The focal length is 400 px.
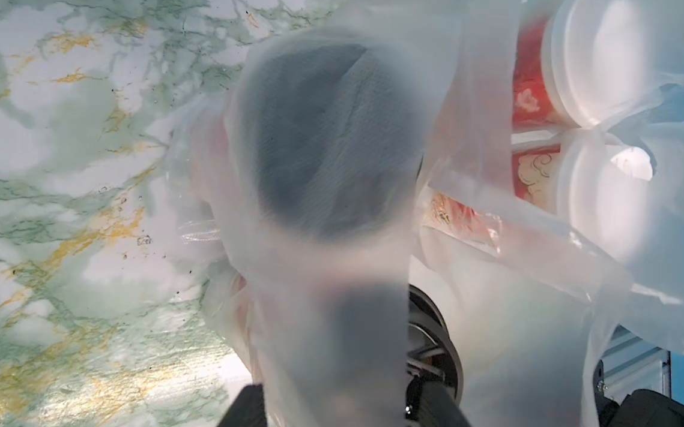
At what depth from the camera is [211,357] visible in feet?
1.063

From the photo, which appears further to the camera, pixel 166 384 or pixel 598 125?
pixel 166 384

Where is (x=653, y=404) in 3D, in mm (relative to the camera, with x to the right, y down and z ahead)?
(328, 187, 449)

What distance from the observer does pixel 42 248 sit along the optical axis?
261mm

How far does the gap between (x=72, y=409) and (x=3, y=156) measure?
16.3cm

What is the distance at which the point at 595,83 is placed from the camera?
263 millimetres

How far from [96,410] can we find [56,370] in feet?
0.127

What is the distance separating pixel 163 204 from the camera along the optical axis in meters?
0.296

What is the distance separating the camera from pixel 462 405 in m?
0.223

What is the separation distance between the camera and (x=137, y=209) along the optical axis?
287 mm

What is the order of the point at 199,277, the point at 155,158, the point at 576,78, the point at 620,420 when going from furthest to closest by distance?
the point at 620,420 → the point at 199,277 → the point at 155,158 → the point at 576,78

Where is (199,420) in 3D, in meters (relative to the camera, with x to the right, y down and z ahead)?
(-0.110, 0.149, 0.323)

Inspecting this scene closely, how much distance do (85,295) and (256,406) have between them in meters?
0.243

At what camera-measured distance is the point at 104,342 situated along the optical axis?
0.933 feet

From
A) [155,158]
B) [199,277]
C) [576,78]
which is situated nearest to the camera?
[576,78]

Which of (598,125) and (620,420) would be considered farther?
(620,420)

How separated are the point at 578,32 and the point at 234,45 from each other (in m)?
0.247

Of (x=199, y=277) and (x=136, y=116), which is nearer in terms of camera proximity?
(x=136, y=116)

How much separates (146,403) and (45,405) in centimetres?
6.2

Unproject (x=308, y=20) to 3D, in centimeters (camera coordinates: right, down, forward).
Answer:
(-2.9, -16.2, 34.5)

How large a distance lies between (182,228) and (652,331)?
305 millimetres

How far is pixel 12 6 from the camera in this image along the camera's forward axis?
0.241m

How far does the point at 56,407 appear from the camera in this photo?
0.273 metres
